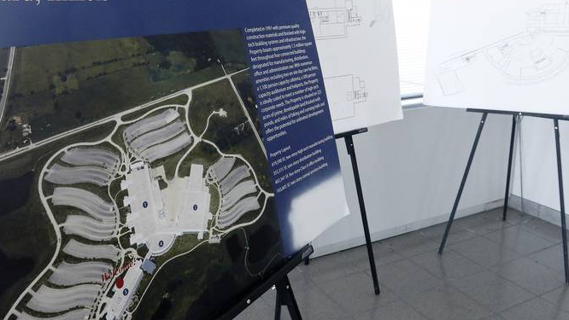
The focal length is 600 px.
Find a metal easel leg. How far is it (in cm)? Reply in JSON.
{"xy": [562, 205], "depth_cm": 289.2}
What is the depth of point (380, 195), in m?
3.364
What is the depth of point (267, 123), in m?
1.666
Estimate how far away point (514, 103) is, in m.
3.028
